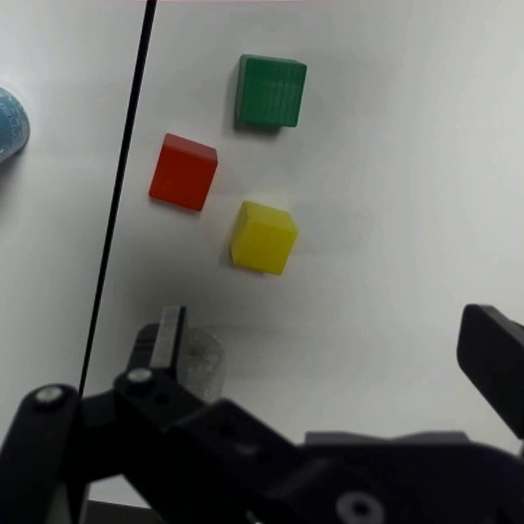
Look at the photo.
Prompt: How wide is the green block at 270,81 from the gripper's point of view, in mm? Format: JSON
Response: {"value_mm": 52}

